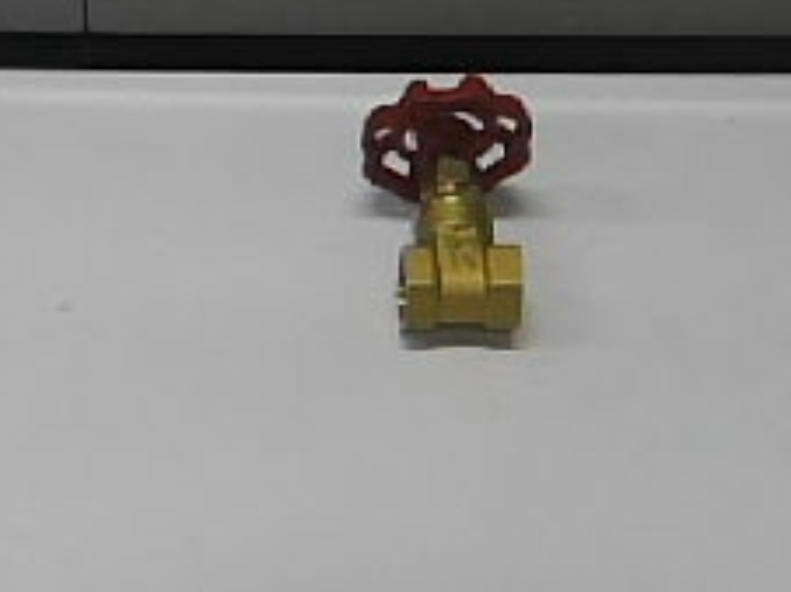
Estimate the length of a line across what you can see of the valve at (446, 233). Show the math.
Physical size ≈ 7.1 cm
Edges: (446, 89), (446, 338)
Apparent size = 338 - 89 = 249 px
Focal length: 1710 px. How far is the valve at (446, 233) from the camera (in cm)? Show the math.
Depth = focal length * physical size / apparent size = 1710 * 7.1 / 249 = 48.8 cm
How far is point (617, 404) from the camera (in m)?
0.478
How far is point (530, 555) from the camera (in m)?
0.442
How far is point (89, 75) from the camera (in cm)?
57.2
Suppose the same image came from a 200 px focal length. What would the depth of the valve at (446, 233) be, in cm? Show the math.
Depth = focal length * physical size / apparent size = 200 * 7.1 / 249 = 5.7 cm
